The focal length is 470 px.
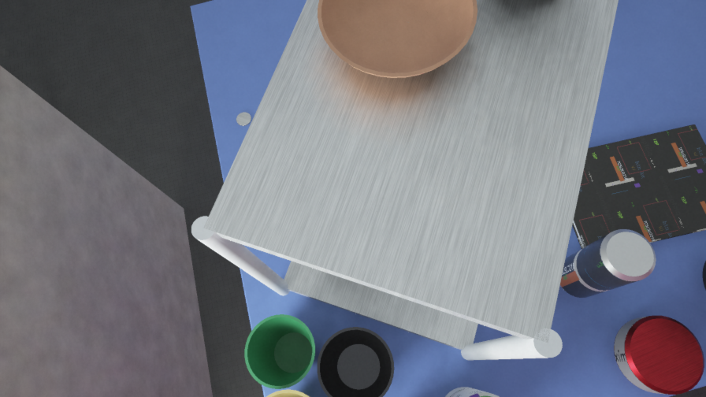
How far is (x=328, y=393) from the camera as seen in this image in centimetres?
49.8

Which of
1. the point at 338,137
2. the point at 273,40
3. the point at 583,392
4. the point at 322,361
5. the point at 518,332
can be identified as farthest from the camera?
the point at 273,40

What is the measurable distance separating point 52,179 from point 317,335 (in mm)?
603

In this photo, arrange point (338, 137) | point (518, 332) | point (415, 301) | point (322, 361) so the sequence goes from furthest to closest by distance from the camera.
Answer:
1. point (322, 361)
2. point (338, 137)
3. point (415, 301)
4. point (518, 332)

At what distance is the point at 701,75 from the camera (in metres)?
0.679

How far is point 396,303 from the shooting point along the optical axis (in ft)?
1.911

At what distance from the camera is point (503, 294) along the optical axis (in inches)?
12.23

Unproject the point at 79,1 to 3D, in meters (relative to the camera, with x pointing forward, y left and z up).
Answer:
(1.847, 1.066, 0.769)

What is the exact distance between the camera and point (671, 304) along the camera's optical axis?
22.82 inches

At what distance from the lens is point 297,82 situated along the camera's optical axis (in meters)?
0.373

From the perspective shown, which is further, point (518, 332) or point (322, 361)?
point (322, 361)

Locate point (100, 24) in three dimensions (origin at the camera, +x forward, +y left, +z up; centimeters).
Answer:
(180.4, 96.1, 66.4)

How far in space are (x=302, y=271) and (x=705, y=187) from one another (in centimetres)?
53.3

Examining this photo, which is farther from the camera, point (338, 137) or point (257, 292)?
point (257, 292)

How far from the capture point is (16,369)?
0.654m

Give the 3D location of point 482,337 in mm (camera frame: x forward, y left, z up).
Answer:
(580, -159, -170)

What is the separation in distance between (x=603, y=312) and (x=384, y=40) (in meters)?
0.438

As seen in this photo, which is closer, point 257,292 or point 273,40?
point 257,292

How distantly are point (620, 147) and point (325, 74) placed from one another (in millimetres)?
467

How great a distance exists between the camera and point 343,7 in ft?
1.246

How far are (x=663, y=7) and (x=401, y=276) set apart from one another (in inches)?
27.02

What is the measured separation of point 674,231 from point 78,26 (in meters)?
2.014

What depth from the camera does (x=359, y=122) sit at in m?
0.358
